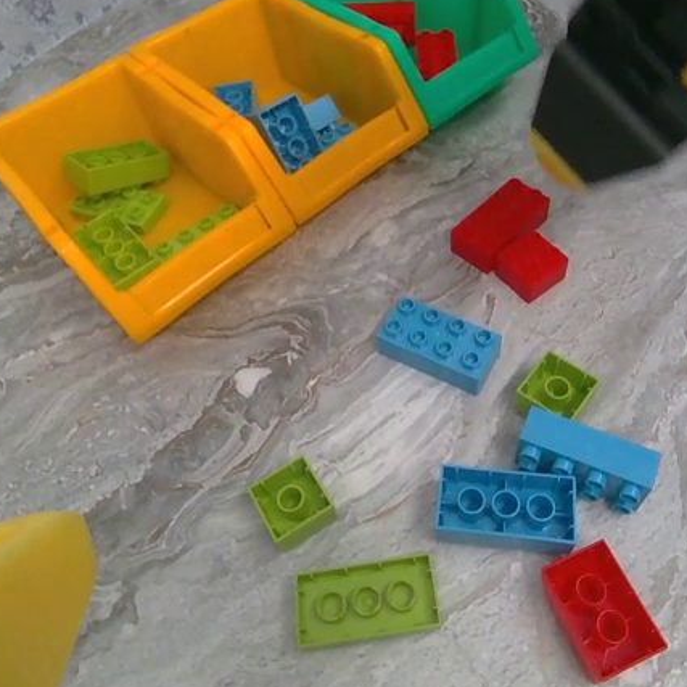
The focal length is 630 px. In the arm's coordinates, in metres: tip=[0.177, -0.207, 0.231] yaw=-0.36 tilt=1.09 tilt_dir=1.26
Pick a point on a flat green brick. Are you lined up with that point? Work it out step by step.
Flat green brick: at (367, 597)
Where the gripper would land if lowered straight down: below the image
Gap right in the image: about -0.035 m
Gap up in the image: about 0.040 m
Image right, in the arm's axes = (cos(yaw), sin(yaw)) = (cos(-0.36), sin(-0.36)) = (0.936, -0.352)
Image up, in the arm's axes = (-sin(yaw), cos(yaw)) = (0.352, 0.936)
Move = gap right * image right + gap up * image up = -0.035 * (0.936, -0.352) + 0.040 * (0.352, 0.936) = (-0.019, 0.050) m
New position = tip + move = (0.177, -0.207) + (-0.019, 0.050) = (0.158, -0.157) m
Length of the move = sqrt((-0.019)^2 + 0.050^2) = 0.053 m
Lined up (within 0.02 m)? 0.053 >= 0.02, so no
